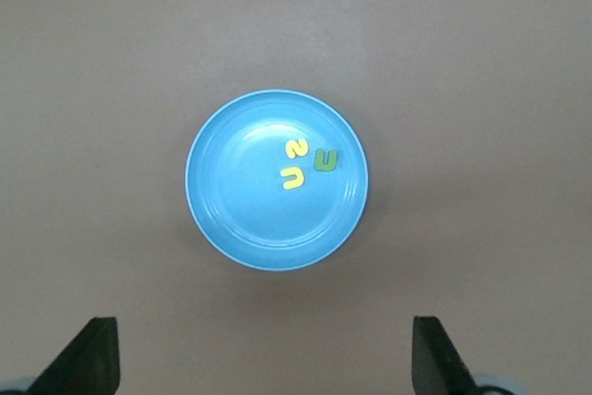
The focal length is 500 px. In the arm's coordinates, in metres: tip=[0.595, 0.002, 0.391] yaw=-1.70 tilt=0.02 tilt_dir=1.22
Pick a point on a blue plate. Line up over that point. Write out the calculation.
Blue plate: pixel (276, 166)
Where the gripper would land: (297, 165)
Error right in the picture ≈ -0.023 m
Error up in the picture ≈ -0.001 m
Picture right, in the arm's axes = (cos(yaw), sin(yaw)) = (cos(-1.70), sin(-1.70)) = (-0.129, -0.992)
Picture up, in the arm's axes = (-sin(yaw), cos(yaw)) = (0.992, -0.129)
Move = error right × picture right + error up × picture up = -0.023 × (-0.129, -0.992) + (-0.001) × (0.992, -0.129) = (0.002, 0.023) m
Goal = tip + move = (0.595, 0.002) + (0.002, 0.023) = (0.597, 0.025) m
Length of the move = √(0.002² + 0.023²) = 0.023 m
Lined up before moving (within 0.02 m)? 0.023 ≥ 0.02, so no
